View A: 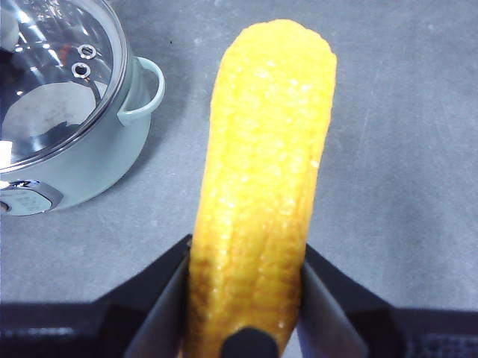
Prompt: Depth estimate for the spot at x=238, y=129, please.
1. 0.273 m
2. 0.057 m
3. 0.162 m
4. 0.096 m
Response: 4

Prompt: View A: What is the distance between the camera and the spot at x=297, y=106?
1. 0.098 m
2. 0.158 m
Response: 1

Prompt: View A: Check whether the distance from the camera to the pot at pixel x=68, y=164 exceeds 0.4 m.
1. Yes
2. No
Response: 2

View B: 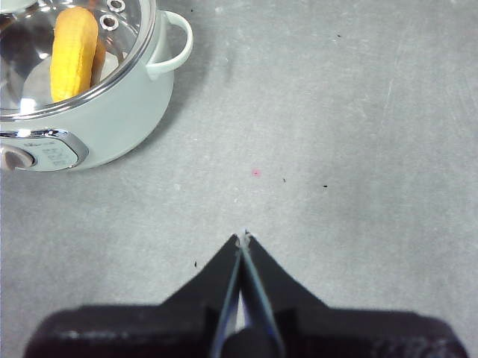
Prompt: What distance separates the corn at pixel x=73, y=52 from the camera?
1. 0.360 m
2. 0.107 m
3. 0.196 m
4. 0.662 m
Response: 1

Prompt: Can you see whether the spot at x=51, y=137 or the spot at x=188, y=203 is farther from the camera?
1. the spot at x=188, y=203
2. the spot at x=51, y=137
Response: 1

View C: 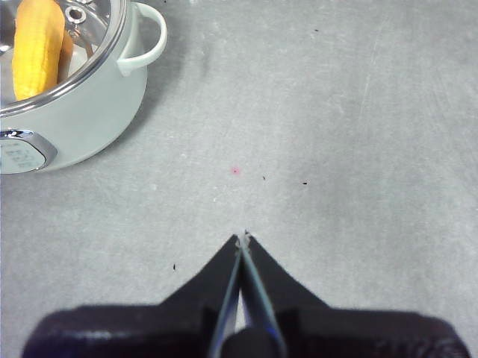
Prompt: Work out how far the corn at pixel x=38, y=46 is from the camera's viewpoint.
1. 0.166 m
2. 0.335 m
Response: 2

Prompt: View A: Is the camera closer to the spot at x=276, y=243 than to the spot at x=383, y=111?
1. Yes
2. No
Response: 1

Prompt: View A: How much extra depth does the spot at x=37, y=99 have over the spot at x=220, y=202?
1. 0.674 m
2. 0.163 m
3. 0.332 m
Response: 3

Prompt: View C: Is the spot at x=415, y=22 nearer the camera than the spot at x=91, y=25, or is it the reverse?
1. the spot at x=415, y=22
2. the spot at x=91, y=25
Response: 2

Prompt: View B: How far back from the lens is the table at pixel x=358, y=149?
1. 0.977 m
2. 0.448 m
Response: 2

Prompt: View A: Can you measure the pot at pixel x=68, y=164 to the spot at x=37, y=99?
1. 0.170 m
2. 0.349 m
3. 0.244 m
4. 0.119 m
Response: 1

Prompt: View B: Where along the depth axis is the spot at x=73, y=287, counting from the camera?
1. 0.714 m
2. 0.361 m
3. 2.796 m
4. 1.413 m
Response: 2

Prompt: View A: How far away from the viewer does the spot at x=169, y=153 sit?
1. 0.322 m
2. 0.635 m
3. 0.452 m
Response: 3

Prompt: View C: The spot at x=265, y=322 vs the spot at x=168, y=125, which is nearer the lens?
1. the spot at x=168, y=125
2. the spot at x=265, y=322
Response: 2

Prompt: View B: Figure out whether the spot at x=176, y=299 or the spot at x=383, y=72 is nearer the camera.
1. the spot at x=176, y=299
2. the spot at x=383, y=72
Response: 1

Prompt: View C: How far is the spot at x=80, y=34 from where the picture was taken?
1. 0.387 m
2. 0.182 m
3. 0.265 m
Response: 1

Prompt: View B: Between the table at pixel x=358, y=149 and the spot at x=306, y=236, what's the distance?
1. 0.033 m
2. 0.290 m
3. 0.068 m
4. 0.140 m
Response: 4

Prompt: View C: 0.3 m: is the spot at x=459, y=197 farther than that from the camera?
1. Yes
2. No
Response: 1

